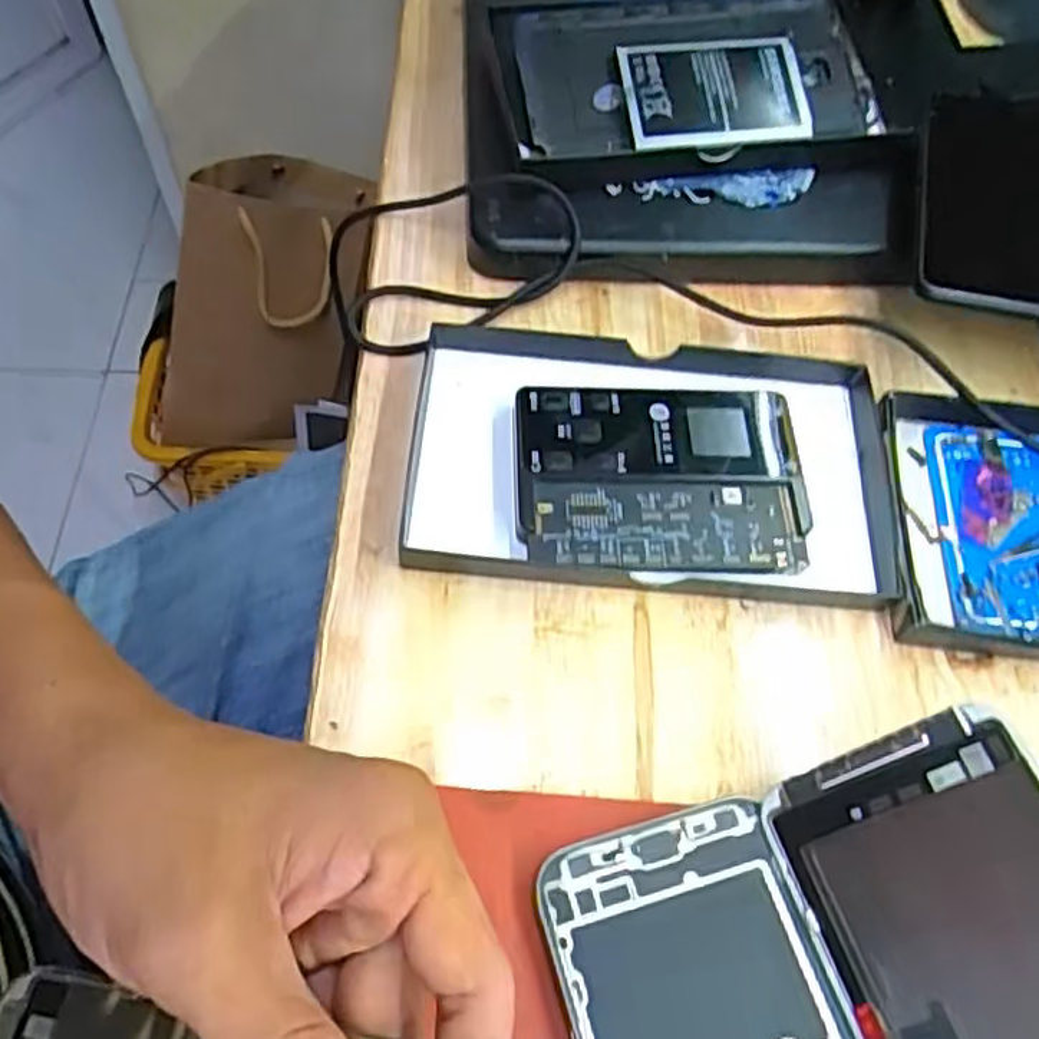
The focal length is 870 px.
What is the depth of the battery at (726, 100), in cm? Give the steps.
Edges: (623, 99), (805, 88)
Physical span: about 7.8 cm
Apparent span = sqrt((805 - 623)^2 + (99 - 88)^2) = 182 px
Depth = focal length * physical span / apparent span = 870 * 7.8 / 182 = 37.3 cm
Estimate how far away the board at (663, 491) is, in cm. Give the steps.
Edges: (515, 484), (806, 486)
Physical span: about 10.8 cm
Apparent span = sqrt((806 - 515)^2 + (486 - 484)^2) = 291 px
Depth = focal length * physical span / apparent span = 870 * 10.8 / 291 = 32.3 cm
